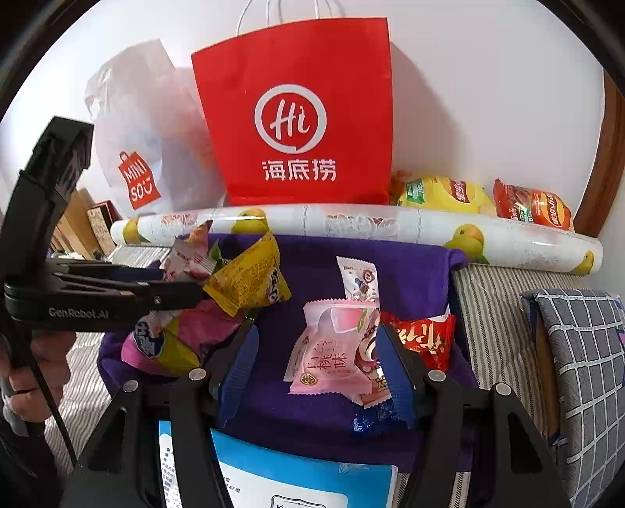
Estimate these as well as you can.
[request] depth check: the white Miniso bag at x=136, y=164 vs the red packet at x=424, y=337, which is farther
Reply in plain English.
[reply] Looks like the white Miniso bag.
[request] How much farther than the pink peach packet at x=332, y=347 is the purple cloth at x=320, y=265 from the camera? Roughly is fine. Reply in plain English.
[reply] Estimated 11 centimeters.
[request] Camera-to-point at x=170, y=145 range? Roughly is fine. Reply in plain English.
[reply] The depth is 25 centimeters.
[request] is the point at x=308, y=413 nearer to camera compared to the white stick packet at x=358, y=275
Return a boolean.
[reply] true
